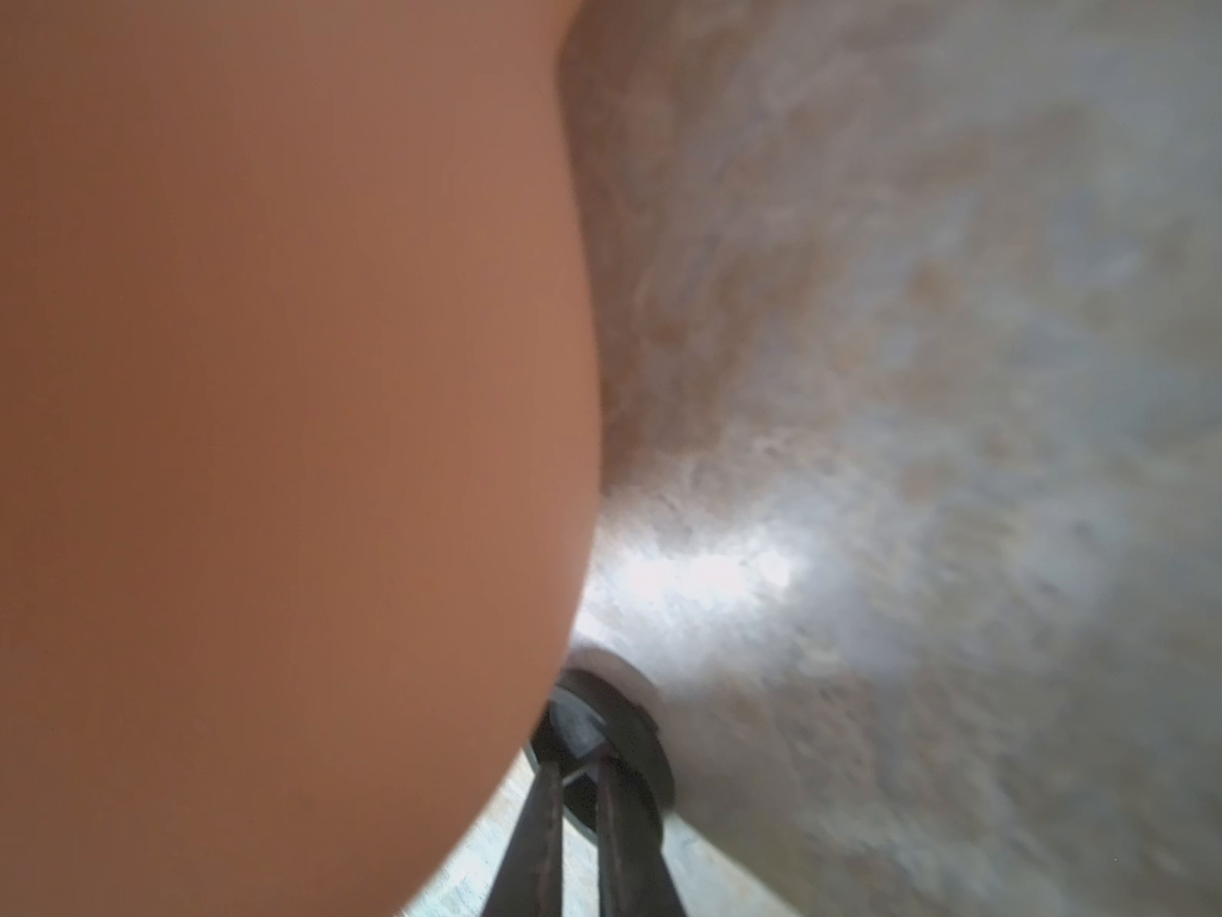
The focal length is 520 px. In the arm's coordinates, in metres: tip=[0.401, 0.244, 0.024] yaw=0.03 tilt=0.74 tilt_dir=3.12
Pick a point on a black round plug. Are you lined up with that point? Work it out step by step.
Black round plug: pixel (635, 736)
Spot straight below the gripper: (582, 785)
Offset right in the picture ~ 0.007 m
Offset up in the picture ~ 0.013 m
Picture right, in the arm's axes = (cos(yaw), sin(yaw)) = (cos(0.03), sin(0.03)) = (1.000, 0.030)
Picture up, in the arm's axes = (-sin(yaw), cos(yaw)) = (-0.030, 1.000)
Move = offset right * picture right + offset up * picture up = 0.007 * (1.000, 0.030) + 0.013 * (-0.030, 1.000) = (0.007, 0.013) m
Goal = tip + move = (0.401, 0.244) + (0.007, 0.013) = (0.408, 0.257) m
Length of the move = sqrt(0.007**2 + 0.013**2) = 0.015 m
Lined up (within 0.02 m)? 0.015 < 0.02, so yes
